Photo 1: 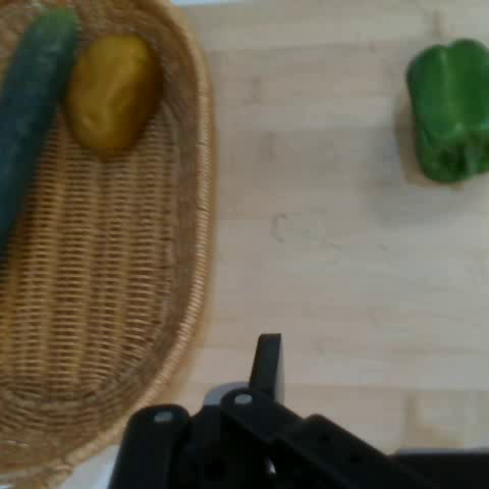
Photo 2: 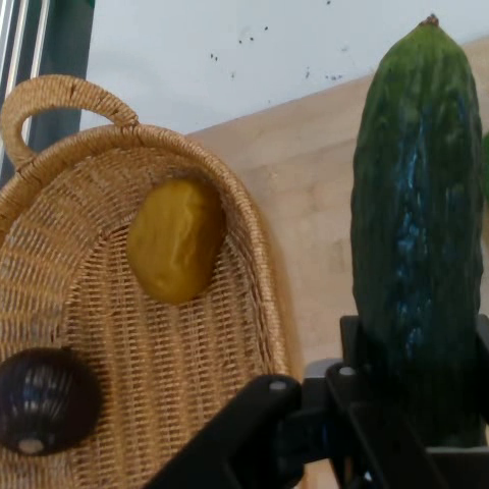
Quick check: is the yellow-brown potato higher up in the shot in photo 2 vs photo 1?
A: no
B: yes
A
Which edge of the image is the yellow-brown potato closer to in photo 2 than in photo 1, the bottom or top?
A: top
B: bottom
B
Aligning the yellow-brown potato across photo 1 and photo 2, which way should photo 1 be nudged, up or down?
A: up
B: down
B
